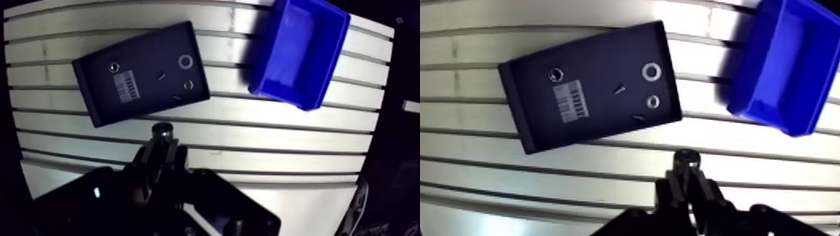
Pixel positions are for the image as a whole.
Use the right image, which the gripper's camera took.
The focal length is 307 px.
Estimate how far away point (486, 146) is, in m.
0.419
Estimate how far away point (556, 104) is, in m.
0.389
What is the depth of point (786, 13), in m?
0.346
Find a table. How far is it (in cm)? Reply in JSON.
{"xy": [613, 177], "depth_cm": 44.1}
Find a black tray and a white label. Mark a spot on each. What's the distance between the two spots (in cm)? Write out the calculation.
Black tray: at (605, 122), depth: about 39.9 cm
White label: at (571, 100), depth: about 38.8 cm
Difference in the image plane: about 5.1 cm
Depth difference = 39.9 - 38.8 = 1.1 cm
Straight-line distance = sqrt(difference in the image plane^2 + depth difference^2) = sqrt(5.1^2 + 1.1^2) = 5.2 cm
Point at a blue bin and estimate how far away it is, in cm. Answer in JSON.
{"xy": [755, 59], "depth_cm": 32.7}
